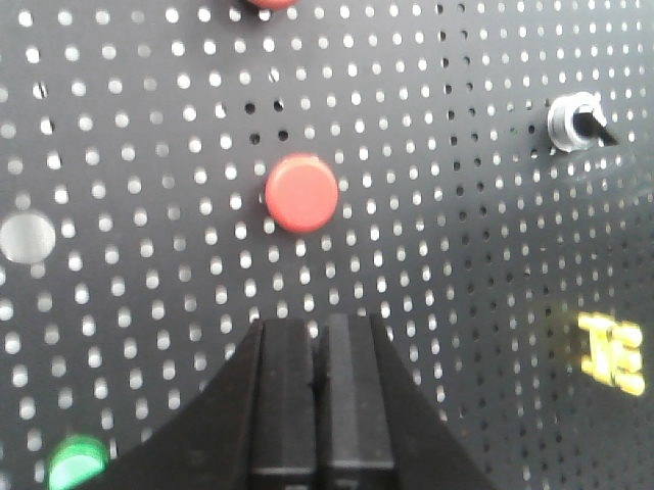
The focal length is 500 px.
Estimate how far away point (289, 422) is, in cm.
8.0
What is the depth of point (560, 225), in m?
0.356
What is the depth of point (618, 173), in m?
0.380
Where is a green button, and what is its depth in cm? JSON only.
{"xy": [77, 460], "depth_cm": 23.2}
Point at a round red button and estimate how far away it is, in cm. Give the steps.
Position in the image: (301, 193)
Opposite edges: (301, 153), (301, 232)
Span in the image = 232 − 153 = 79 px
True span ≈ 4.0 cm
Depth = focal length × true span / span in the image = 500 × 4.0 / 79 = 25.3 cm
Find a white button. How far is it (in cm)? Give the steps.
Position in the image: (26, 238)
Opposite edges: (28, 212), (28, 264)
Span in the image = 264 − 212 = 52 px
True span ≈ 2.4 cm
Depth = focal length × true span / span in the image = 500 × 2.4 / 52 = 23.1 cm
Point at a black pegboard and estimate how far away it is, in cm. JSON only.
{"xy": [460, 265], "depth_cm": 32.3}
